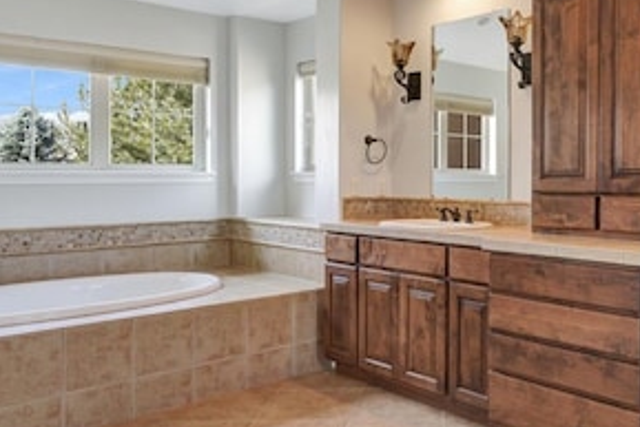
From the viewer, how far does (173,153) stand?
5.03 m

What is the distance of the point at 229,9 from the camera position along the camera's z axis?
4.96 metres

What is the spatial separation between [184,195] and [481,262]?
2.82 metres

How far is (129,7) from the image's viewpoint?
4.74m

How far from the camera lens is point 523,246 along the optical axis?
246 cm

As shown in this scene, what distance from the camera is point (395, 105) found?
413cm

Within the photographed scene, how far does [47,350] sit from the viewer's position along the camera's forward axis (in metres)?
3.16

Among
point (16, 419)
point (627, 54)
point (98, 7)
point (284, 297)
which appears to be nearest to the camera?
point (627, 54)

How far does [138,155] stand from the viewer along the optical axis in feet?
16.0

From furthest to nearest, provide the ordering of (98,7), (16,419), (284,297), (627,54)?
(98,7) → (284,297) → (16,419) → (627,54)

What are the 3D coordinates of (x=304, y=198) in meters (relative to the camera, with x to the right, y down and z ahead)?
(-0.08, -0.13, 5.18)

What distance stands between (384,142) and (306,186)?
1.15 meters

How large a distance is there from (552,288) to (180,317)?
6.54ft

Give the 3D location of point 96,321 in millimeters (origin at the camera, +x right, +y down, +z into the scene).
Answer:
(-1021, 511, 3314)

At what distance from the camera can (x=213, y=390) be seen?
3.57 m

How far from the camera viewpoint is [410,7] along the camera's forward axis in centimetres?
402

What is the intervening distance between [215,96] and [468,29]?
88.5 inches

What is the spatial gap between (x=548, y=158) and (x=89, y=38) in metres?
3.31

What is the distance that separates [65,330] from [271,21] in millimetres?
2994

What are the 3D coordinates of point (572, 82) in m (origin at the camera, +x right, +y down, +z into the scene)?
(1.13, -0.59, 2.60)

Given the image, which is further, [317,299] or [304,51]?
[304,51]

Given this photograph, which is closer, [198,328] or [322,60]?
[198,328]

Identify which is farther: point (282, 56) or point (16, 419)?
point (282, 56)
